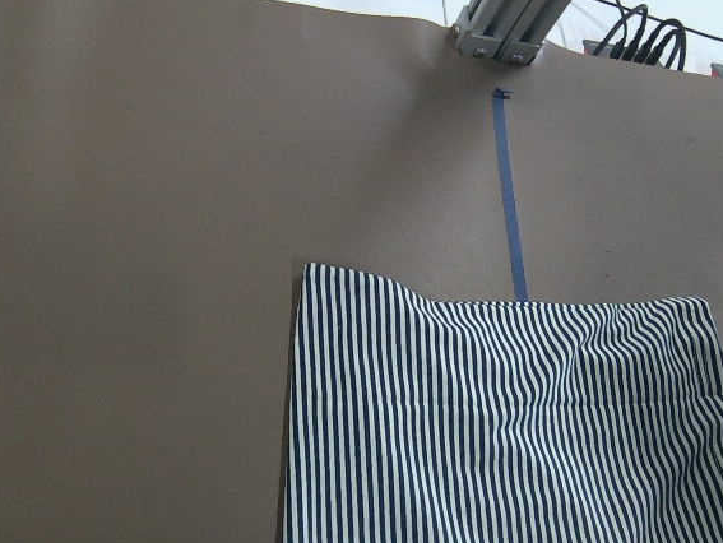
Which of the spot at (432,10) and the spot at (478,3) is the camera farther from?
spot at (432,10)

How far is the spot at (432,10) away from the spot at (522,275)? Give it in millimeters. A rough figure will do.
365

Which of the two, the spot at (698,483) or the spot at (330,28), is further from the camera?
spot at (330,28)

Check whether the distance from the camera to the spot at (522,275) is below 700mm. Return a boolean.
true

